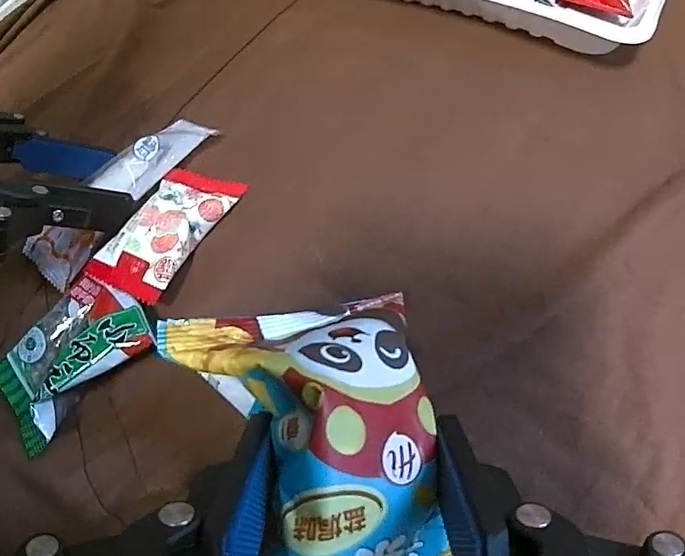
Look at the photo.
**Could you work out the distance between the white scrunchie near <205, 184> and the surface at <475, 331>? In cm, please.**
I don't see the white scrunchie anywhere in the frame.

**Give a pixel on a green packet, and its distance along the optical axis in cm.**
<68, 368>, 15.1 centimeters

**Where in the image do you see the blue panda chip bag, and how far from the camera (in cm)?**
<350, 450>, 9.2 centimeters

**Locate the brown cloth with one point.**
<579, 237>

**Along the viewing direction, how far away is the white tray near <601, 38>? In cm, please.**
Maybe 19.0 centimeters.

